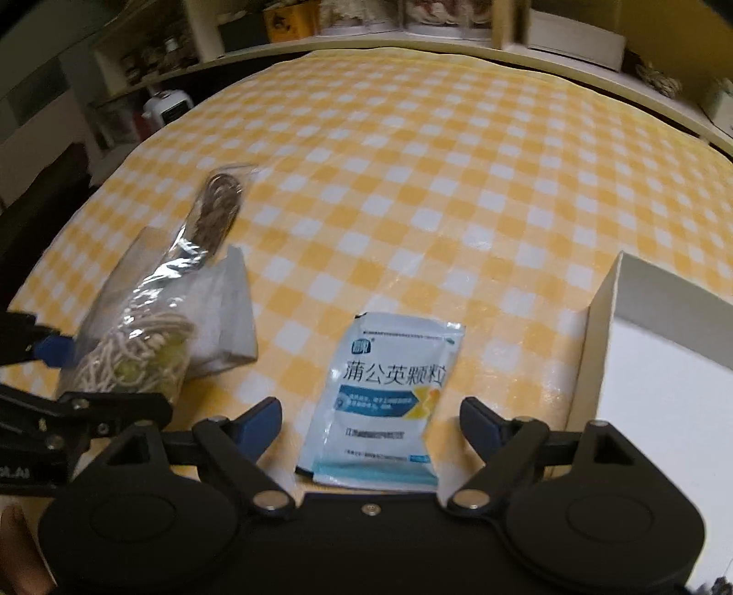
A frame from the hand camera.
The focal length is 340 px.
Input: How far is the open white box @ (609,321) from where the picture was taken?
1: 71 millimeters 2: 134 millimeters
Output: 2
Input: Tell me the distance from the camera to the spot at (363,256).
1: 115 millimeters 2: 226 millimeters
Output: 2
Input: Nearer to camera: the spot at (148,72), or the spot at (155,136)?
1: the spot at (148,72) 2: the spot at (155,136)
Output: 2
Input: the depth at the spot at (626,176)?
1: 490 millimeters 2: 242 millimeters
Output: 2
Input: Say which is nearer to the lens: the spot at (593,220) or the spot at (527,389).
1: the spot at (527,389) 2: the spot at (593,220)
Output: 1
Input: Does the gap between the lens and the spot at (285,385) exceed 100 millimeters?
1: No 2: Yes
Output: 2
Input: How far apart, point to point, are the open white box @ (609,321) and the spot at (593,220)?
1: 73 millimeters 2: 236 millimeters 3: 132 millimeters 4: 41 millimeters
Output: 3
